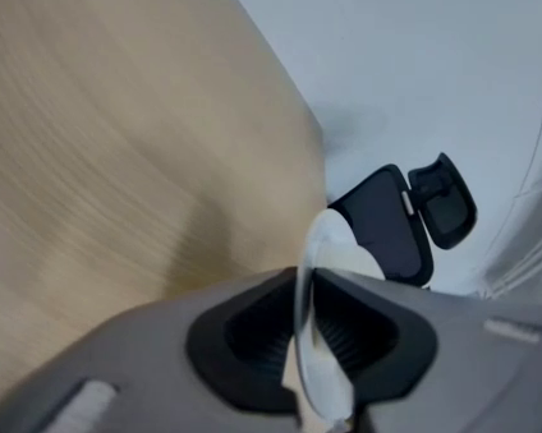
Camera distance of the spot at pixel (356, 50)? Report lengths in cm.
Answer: 45.9 centimetres.
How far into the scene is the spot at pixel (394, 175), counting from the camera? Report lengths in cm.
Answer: 63.4 centimetres.
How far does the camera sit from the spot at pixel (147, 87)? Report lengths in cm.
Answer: 17.9 centimetres.
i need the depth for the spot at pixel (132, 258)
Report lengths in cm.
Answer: 15.5 centimetres.
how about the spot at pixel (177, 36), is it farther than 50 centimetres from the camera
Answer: No.
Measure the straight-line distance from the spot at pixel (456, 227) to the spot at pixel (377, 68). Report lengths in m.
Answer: 0.606 metres.
